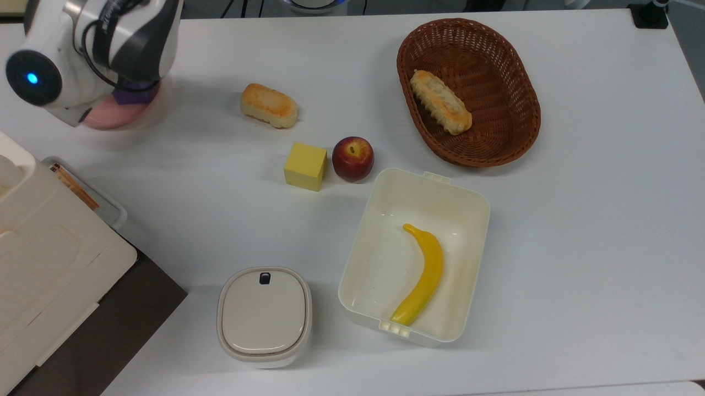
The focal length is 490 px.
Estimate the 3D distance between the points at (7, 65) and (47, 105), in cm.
6.1
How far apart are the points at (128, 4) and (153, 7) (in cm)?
3.4
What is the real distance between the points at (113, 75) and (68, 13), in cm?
15.0
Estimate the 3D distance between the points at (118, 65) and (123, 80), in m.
0.188
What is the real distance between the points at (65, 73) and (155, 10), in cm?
13.9
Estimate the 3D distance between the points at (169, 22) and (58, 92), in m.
0.167
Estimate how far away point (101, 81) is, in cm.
72.5
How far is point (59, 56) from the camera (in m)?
0.617
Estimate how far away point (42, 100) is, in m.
0.626
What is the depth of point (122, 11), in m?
0.639
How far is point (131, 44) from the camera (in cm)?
63.9
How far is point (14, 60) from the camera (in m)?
0.603
